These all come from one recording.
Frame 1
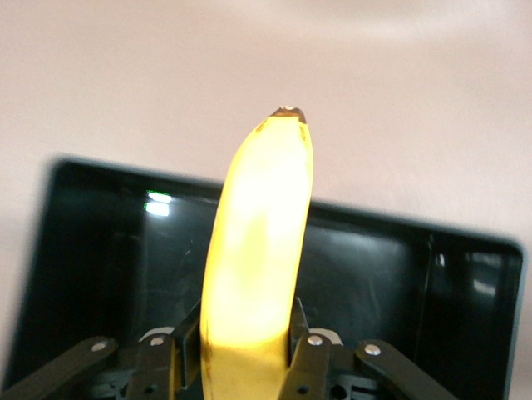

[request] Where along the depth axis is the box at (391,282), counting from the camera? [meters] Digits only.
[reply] 0.303
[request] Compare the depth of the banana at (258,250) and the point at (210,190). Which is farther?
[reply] point at (210,190)
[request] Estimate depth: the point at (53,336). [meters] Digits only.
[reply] 0.243
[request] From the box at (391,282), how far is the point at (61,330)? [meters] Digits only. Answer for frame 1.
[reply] 0.284
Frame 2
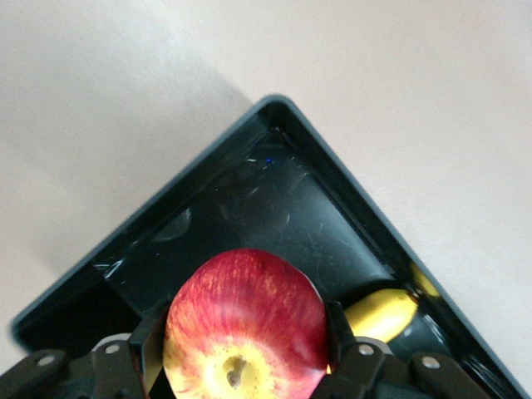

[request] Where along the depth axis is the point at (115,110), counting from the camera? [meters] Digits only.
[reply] 0.288
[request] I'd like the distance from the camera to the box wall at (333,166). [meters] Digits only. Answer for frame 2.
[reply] 0.209
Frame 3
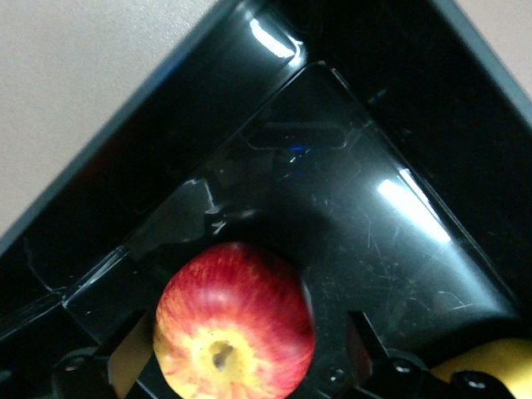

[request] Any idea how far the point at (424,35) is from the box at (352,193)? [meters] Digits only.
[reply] 0.104
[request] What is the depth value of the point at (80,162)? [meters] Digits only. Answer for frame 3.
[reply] 0.086
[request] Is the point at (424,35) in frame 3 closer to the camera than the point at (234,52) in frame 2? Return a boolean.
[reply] True
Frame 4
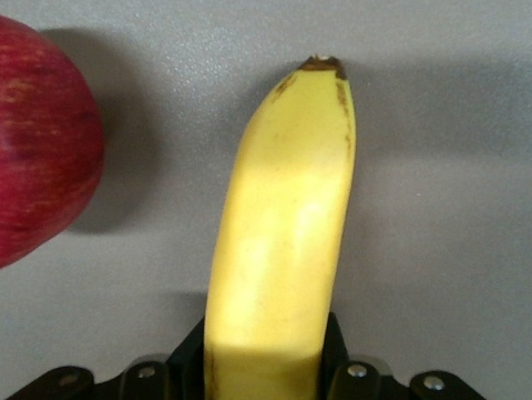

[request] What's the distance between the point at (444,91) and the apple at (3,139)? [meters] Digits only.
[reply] 0.125
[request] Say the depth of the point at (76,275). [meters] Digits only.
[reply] 0.173
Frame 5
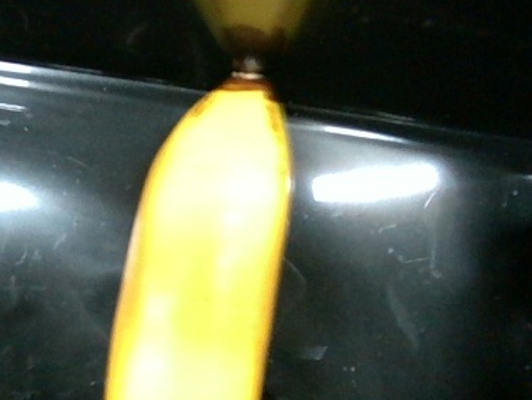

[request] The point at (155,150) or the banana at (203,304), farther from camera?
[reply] point at (155,150)
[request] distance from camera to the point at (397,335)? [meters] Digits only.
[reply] 0.159
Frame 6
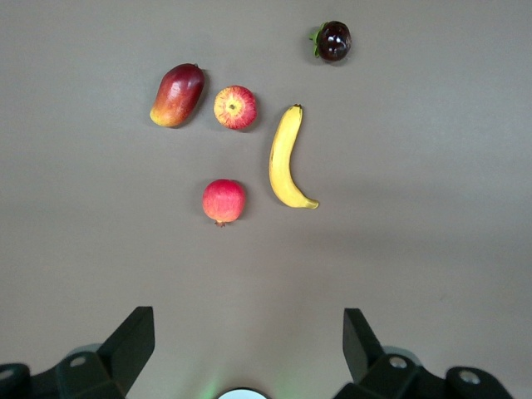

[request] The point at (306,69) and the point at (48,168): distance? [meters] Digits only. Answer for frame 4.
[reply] 0.072
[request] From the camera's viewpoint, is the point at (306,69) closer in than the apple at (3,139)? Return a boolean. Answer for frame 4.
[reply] False
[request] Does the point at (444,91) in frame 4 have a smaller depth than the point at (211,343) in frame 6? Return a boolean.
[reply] True
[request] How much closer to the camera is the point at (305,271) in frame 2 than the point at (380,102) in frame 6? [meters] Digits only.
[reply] 0.276
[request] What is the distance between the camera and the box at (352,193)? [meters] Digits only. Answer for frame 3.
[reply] 0.180
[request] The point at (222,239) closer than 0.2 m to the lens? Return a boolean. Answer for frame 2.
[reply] False
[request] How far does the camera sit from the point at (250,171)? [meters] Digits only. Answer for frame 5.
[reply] 0.124
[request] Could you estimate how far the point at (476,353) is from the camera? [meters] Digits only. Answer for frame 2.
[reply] 0.257
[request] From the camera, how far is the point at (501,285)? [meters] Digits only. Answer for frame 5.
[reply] 0.164
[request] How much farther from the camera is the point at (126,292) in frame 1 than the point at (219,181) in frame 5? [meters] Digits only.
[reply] 0.181
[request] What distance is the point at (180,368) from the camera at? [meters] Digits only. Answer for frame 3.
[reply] 0.135
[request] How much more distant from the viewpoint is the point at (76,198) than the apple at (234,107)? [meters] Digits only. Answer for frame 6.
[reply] 0.105
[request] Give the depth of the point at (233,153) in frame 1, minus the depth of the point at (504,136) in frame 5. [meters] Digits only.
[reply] 0.144
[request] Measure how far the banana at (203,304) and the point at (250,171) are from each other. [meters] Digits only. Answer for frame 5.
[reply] 0.031
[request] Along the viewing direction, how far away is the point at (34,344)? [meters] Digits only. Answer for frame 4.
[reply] 0.183
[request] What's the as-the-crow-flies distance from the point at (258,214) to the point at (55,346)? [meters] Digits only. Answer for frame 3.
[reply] 0.147
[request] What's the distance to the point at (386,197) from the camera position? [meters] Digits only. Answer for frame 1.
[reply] 0.308
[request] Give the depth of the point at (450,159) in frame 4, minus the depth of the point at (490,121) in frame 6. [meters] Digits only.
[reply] -0.441
